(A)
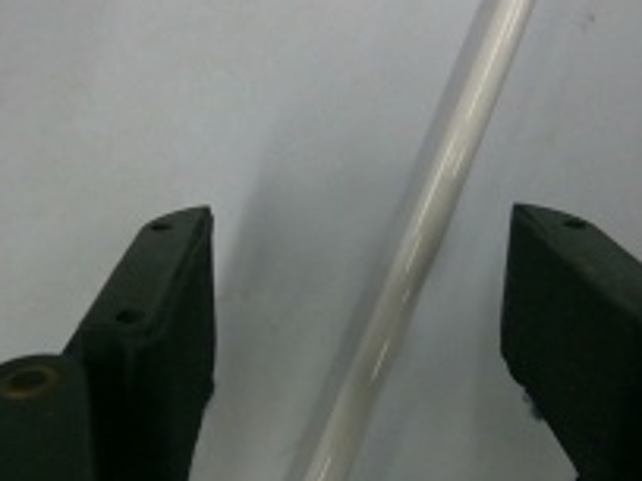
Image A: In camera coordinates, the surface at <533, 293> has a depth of 3.6 inches.
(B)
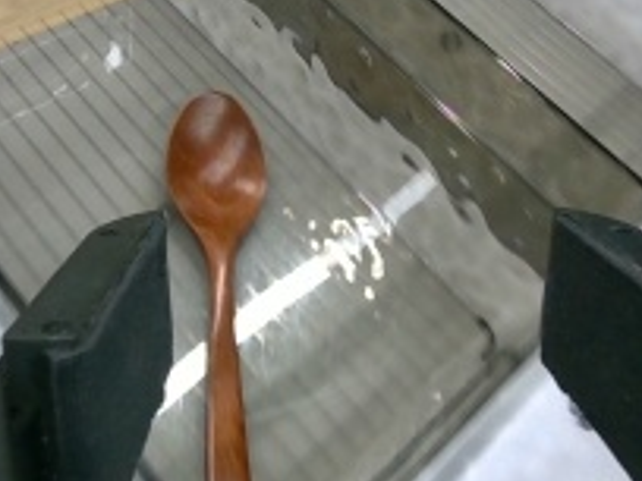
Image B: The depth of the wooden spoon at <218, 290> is 10.1 inches.
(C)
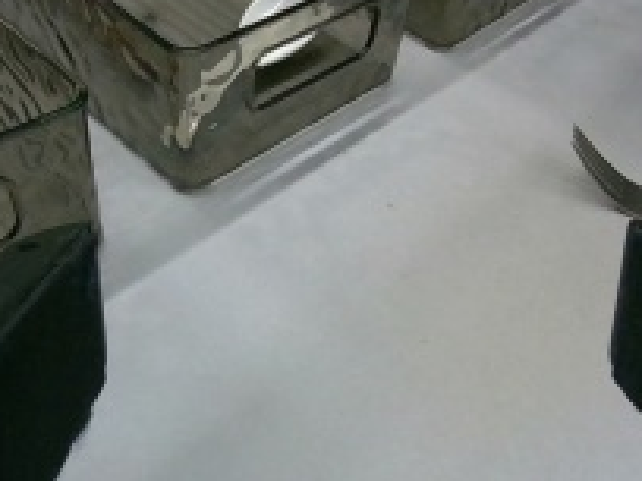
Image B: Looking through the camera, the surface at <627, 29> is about 14.7 inches away.
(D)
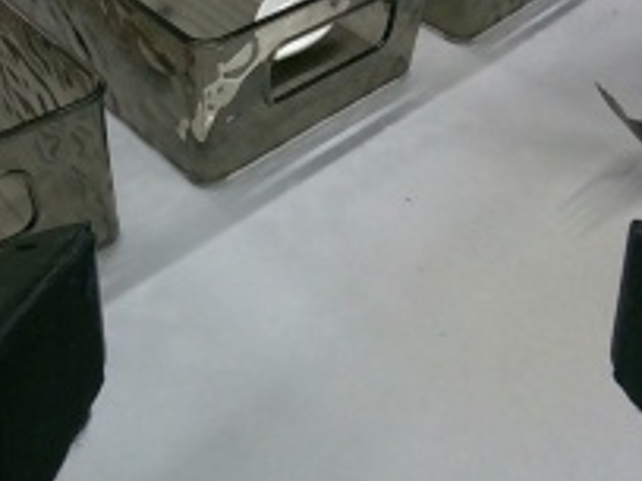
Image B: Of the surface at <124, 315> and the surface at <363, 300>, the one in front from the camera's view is the surface at <124, 315>.
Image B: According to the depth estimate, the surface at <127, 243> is 3.5 inches from the camera.
